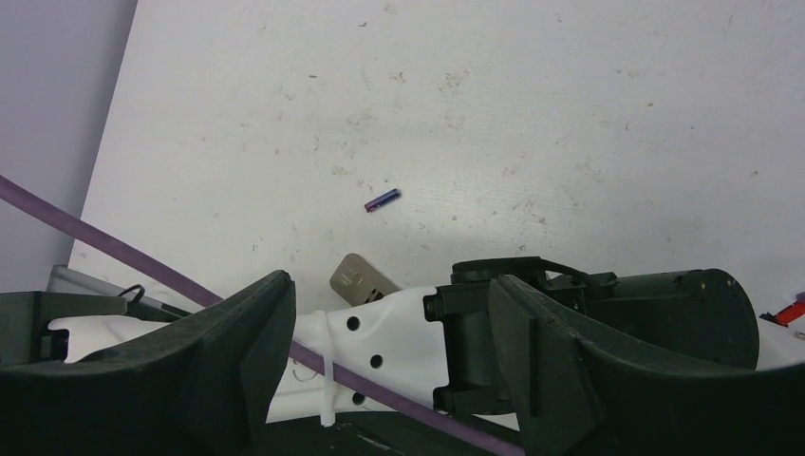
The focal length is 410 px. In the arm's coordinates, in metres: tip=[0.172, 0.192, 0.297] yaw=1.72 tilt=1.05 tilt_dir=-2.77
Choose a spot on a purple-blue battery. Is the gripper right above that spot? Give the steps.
Purple-blue battery: at (392, 194)
Spot straight below the gripper: (500, 281)
Error right in the image ≈ -0.117 m
Error up in the image ≈ 0.098 m
Image right, in the arm's axes = (cos(yaw), sin(yaw)) = (cos(1.72), sin(1.72)) = (-0.149, 0.989)
Image up, in the arm's axes = (-sin(yaw), cos(yaw)) = (-0.989, -0.149)
Move = error right × image right + error up × image up = -0.117 × (-0.149, 0.989) + 0.098 × (-0.989, -0.149) = (-0.079, -0.130) m
Target = tip + move = (0.172, 0.192) + (-0.079, -0.130) = (0.093, 0.062) m
Distance to move = √((-0.079)² + (-0.130)²) = 0.152 m
Lined up (within 0.02 m)? 0.152 ≥ 0.02, so no
